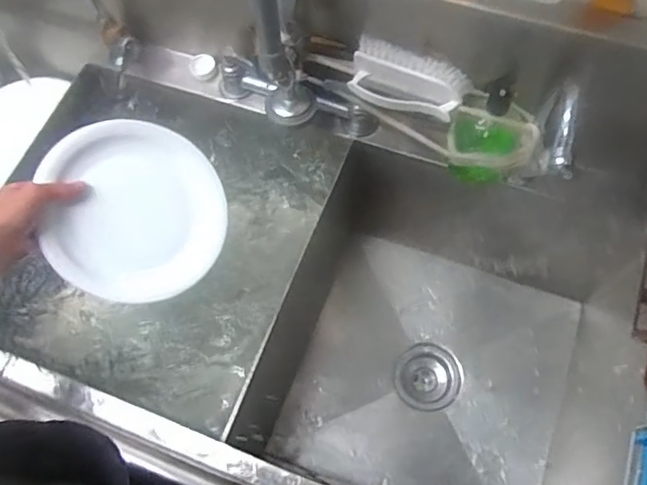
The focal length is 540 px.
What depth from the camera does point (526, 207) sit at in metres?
0.838

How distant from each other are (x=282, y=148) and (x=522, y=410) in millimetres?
602

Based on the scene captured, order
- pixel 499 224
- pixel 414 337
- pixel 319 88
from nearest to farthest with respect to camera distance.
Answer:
1. pixel 319 88
2. pixel 499 224
3. pixel 414 337

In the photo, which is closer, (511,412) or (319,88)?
(319,88)

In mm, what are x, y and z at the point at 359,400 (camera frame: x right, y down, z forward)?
(63, 278, 957)

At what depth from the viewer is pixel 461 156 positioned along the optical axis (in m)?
0.707

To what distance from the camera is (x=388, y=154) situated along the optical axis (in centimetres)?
81.7

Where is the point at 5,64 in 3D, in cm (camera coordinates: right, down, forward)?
(-59.1, -33.2, 102.1)

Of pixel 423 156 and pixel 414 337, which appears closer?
pixel 423 156

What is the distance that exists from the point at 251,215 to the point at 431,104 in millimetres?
316

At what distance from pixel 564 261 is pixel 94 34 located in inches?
33.67

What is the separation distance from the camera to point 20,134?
3.483 feet

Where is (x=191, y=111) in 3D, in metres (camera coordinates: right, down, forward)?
(-0.209, -0.208, 0.865)

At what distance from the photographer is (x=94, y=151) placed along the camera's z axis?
0.685 m

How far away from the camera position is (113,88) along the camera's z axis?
2.970 ft

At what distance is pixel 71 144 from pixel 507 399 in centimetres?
79.4

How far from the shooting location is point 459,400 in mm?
952

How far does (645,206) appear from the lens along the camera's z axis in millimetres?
698

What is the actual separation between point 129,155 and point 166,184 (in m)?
0.058

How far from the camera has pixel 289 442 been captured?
0.922 metres

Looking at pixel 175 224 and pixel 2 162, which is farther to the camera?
pixel 2 162

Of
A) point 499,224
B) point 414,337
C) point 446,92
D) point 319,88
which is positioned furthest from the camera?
point 414,337

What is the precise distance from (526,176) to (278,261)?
0.360 meters
